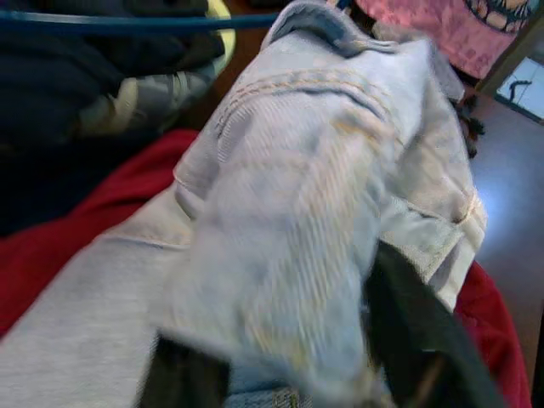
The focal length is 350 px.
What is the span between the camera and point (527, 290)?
0.326 m

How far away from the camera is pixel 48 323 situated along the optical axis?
0.345 ft

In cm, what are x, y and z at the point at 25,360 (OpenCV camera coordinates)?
(-7.2, 4.7, 9.9)

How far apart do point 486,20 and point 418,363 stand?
2.293 ft

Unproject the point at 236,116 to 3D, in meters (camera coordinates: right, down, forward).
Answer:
(-0.009, -0.022, 0.091)

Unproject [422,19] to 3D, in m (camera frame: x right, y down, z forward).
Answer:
(0.275, -0.327, 0.623)

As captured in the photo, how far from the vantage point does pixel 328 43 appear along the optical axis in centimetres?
11.3

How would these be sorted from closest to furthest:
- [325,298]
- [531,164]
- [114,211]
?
[325,298] → [114,211] → [531,164]

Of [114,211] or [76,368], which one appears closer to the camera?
[76,368]

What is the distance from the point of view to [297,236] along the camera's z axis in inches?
2.42

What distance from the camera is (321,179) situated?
66mm

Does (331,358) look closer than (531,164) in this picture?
Yes

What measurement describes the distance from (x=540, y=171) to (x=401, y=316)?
1.703 feet

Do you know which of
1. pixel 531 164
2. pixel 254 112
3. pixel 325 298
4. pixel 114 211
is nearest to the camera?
pixel 325 298

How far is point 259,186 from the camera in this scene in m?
0.068

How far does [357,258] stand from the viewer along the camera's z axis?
67mm

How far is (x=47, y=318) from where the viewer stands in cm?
10.6

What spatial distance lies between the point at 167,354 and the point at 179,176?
2.96 inches

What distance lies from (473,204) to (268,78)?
12.1cm

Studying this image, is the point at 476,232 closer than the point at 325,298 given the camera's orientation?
No

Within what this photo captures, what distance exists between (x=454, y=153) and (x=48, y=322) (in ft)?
0.559

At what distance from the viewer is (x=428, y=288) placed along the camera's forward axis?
75mm

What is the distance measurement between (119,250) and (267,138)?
0.076 metres
